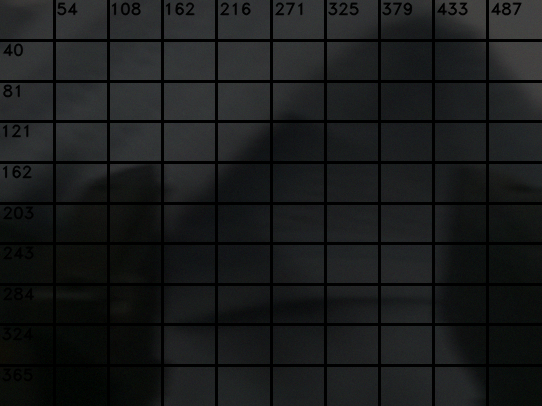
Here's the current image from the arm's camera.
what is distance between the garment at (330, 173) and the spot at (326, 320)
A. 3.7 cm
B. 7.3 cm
A.
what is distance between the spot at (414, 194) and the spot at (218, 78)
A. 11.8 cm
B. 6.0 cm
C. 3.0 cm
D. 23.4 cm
B.
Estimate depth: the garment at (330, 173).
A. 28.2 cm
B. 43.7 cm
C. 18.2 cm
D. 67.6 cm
C.
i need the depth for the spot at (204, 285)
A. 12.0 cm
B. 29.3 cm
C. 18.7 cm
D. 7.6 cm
C.
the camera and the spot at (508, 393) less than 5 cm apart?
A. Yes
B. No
B.
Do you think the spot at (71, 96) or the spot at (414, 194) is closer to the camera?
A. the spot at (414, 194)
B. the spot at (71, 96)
B.
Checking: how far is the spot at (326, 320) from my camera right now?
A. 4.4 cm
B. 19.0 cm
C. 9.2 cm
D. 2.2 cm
B.
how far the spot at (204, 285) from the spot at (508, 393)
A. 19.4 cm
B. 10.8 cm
B.
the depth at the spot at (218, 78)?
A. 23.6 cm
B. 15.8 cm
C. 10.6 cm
B.
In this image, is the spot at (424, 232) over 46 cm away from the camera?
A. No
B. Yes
A.
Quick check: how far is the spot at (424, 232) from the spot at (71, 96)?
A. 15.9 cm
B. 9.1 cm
B.
